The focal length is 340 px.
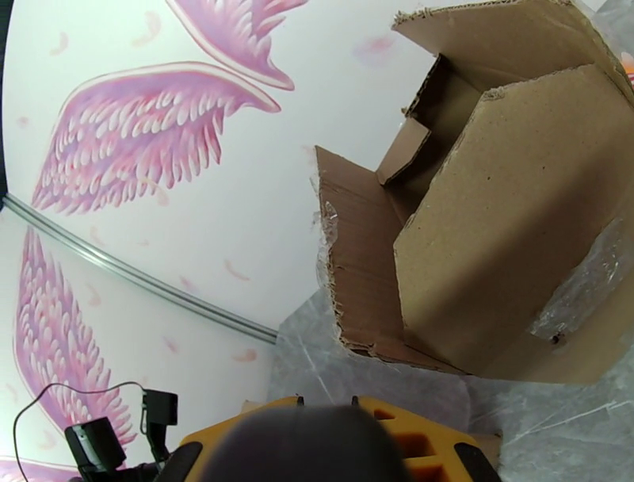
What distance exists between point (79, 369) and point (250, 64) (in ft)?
2.46

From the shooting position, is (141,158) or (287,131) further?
(141,158)

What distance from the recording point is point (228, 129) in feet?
1.62

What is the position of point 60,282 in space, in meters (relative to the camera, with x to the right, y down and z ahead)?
(-0.704, 0.110, 0.655)

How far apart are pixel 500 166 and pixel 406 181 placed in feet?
0.75

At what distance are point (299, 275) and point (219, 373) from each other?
0.34 m

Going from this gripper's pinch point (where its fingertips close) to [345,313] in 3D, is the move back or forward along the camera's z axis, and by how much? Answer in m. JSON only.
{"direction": "forward", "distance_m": 0.037}

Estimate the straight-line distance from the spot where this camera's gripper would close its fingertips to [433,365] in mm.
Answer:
50

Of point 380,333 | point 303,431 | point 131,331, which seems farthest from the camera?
point 131,331

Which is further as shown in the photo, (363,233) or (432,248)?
(363,233)

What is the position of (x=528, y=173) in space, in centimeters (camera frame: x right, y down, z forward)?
(5.8, -2.0, 8.1)

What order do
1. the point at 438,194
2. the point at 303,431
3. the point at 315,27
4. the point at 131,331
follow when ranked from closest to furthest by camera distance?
1. the point at 303,431
2. the point at 438,194
3. the point at 315,27
4. the point at 131,331

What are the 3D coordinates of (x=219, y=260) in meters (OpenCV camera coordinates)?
(-0.237, 0.042, 0.716)

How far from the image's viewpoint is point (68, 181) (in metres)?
0.59

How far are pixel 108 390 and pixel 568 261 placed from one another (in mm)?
843

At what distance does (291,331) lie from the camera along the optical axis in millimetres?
783

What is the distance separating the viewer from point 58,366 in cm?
53.8

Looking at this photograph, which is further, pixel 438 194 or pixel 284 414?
pixel 438 194

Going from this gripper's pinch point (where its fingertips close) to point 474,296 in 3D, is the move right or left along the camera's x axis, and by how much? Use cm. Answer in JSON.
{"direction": "right", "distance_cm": 4.8}

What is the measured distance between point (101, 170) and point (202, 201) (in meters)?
0.25

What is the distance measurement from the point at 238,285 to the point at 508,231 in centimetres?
74.2

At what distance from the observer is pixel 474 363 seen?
12.0 cm

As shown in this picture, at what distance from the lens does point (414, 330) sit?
11.7 cm

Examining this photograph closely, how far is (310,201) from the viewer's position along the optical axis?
1.898ft

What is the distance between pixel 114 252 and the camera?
2.464 ft

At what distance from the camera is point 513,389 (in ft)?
0.79

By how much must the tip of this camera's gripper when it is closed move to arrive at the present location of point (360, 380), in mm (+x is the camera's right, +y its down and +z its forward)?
(49, 153, 367)
